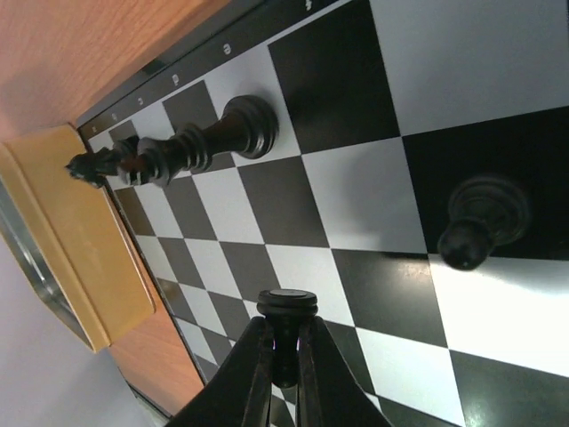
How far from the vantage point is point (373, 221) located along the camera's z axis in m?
0.097

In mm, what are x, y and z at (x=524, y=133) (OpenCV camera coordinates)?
(46, -15, 65)

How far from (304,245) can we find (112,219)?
0.703ft

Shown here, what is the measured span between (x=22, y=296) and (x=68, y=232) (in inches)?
16.29

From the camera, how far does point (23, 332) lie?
0.551m

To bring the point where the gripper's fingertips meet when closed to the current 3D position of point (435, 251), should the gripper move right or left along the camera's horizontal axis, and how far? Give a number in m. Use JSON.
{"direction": "right", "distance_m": 0.037}

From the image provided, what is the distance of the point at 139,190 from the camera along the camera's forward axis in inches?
7.50

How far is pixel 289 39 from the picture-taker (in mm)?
89

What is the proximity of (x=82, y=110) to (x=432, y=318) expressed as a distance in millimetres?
248

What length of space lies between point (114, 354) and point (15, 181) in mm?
444

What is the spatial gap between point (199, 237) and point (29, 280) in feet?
1.107

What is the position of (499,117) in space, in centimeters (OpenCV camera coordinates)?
(4.2, -1.8, 6.7)

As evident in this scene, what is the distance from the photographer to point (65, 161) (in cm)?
24.8

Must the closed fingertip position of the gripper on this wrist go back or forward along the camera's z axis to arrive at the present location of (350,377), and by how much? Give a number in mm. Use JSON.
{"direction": "back", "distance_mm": 35}

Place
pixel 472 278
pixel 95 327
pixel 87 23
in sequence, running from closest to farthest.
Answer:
pixel 472 278 < pixel 87 23 < pixel 95 327

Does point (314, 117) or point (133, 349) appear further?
point (133, 349)

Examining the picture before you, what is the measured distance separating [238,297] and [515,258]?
122 millimetres

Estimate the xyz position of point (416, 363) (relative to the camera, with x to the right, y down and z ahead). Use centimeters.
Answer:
(4.2, 4.8, 11.0)

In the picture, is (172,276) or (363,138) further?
(172,276)

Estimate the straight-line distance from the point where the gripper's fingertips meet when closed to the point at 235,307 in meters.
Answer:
0.085

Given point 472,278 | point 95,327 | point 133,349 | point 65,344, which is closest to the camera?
point 472,278

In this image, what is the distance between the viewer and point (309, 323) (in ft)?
0.277

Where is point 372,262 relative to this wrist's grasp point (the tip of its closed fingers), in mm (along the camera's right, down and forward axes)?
(25, -17, 8)

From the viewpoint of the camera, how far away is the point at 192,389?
1.157ft

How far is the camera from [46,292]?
0.398m

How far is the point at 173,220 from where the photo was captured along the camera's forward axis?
178 millimetres

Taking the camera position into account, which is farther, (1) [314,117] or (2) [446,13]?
(1) [314,117]
